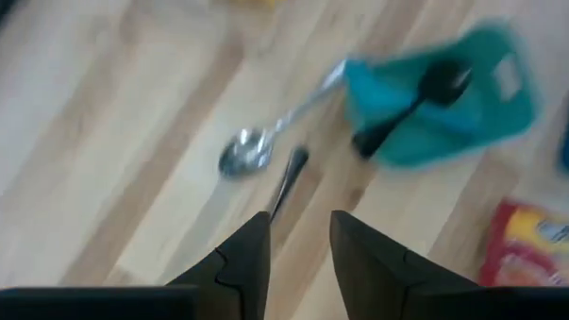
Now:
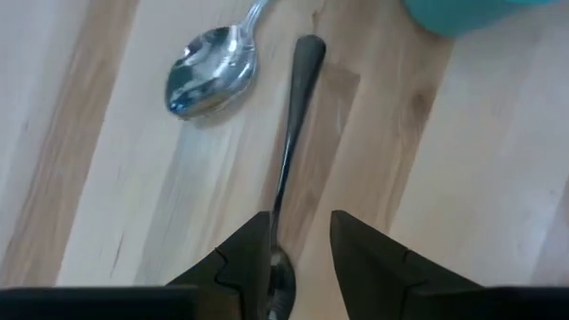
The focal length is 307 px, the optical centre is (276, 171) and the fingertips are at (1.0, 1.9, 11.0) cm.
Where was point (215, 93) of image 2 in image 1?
[245, 166]
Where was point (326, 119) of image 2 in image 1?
[301, 193]
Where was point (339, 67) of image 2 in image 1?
[314, 168]
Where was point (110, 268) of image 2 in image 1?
[154, 258]
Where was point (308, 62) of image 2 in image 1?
[298, 161]
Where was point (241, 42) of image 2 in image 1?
[266, 141]
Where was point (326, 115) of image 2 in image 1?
[302, 191]
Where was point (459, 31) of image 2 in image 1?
[383, 165]
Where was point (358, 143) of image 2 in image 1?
[316, 210]
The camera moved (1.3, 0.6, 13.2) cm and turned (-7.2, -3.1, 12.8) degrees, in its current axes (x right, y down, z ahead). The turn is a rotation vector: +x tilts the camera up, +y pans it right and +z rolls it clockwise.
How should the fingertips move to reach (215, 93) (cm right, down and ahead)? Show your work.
Same point in image 1: (245, 166)
Lens distortion: small
Corrected for the turn = (245, 166) rotated by (7.2, 3.1, -12.8) degrees = (257, 133)
Shift in x = 257 − 215 = 42 px
Pixels from centre = 257 − 276 = -19 px
Depth = (focal length × move right − pixels from centre × move ahead) / shift = (307 × 1.3 − (-19) × 13.2) / 42 = (399.1 − (-250.8)) / 42 = 649.9 / 42 = 15.5 cm
Right of the camera = (x − centre x) × depth / focal length = (215 − 276) × 15.5 / 307 = -3.1 cm
Down from the camera = (y − centre y) × depth / focal length = (93 − 171) × 15.5 / 307 = -3.9 cm
From the fingertips = (right, down, depth) − fingertips = (-3.1, -3.9, 15.5) − (1.0, 1.9, 11.0) = (-4.1, -5.8, 4.5) cm
Between the fingers? no
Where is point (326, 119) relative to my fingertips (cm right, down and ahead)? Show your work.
Same point in image 1: (301, 193)
Lens distortion: small
Corrected for the turn = (301, 193) rotated by (7.2, 3.1, -12.8) degrees = (318, 147)
Shift in y = 147 − 119 = 28 px
Pixels from centre = 147 − 171 = -24 px
Depth = (focal length × move down − pixels from centre × move ahead) / shift = (307 × 0.6 − (-24) × 13.2) / 28 = (184.2 − (-316.8)) / 28 = 501 / 28 = 17.9 cm
Right of the camera = (x − centre x) × depth / focal length = (326 − 276) × 17.9 / 307 = 2.9 cm
Down from the camera = (y − centre y) × depth / focal length = (119 − 171) × 17.9 / 307 = -3.0 cm
From the fingertips = (right, down, depth) − fingertips = (2.9, -3.0, 17.9) − (1.0, 1.9, 11.0) = (1.9, -4.9, 6.9) cm
Between the fingers? no
